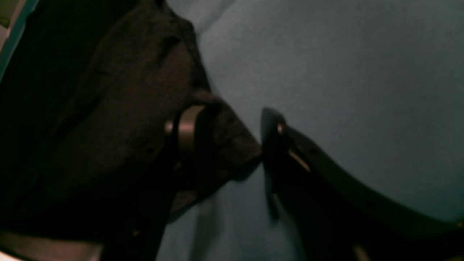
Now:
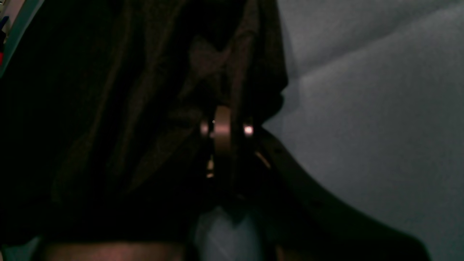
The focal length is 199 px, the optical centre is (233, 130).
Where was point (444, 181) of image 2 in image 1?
[259, 90]
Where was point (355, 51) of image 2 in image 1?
[211, 25]
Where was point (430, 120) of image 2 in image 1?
[249, 56]
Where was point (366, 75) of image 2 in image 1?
[218, 39]
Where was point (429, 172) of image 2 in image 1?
[251, 87]
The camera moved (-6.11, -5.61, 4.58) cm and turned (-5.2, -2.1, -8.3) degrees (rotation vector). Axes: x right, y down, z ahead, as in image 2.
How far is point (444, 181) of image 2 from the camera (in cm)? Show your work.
In image 1: (259, 90)
Lens distortion: too large to triangulate
Depth by eye ≈ 8.1 cm
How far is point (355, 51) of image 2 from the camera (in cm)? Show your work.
In image 1: (211, 25)
Lens distortion: small
With the camera's turn undone = (211, 25) rotated by (5.2, 2.1, 8.3) degrees = (235, -1)
Parallax in x = 235 − 355 = -120 px
Pixels from centre = 235 − 233 = 2 px
Depth = (focal length × move right − pixels from centre × move ahead) / parallax = (199 × (-6.11) − 2 × 4.58) / (-120) = (-1215.89 − 9.16) / (-120) = -1225.05 / (-120) = 10.2 cm
